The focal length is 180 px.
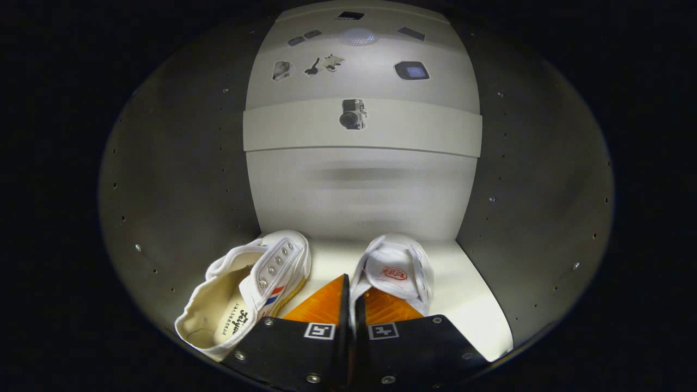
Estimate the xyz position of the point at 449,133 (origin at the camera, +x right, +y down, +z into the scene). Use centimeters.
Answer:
(12.4, -10.4, 19.1)

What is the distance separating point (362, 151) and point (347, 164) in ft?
0.088

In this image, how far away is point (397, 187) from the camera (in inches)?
9.09

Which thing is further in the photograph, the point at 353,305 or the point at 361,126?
the point at 361,126

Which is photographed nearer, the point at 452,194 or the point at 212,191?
the point at 212,191

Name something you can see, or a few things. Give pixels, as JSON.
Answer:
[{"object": "cabinet", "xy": [179, 179]}]

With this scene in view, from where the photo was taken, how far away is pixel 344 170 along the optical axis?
8.89 inches

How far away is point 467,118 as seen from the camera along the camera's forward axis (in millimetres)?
178

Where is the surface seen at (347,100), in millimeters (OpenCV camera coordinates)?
(-8, -145, 187)

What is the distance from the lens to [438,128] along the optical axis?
0.626 ft

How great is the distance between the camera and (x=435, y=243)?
10.38 inches

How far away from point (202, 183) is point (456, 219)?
13.80 inches

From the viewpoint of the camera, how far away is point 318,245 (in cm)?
26.7

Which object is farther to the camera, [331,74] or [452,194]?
[452,194]

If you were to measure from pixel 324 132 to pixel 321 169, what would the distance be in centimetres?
5.6

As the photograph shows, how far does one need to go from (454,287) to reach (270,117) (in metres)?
0.349

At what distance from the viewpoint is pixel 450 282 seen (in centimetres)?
18.1

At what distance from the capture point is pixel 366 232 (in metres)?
0.267
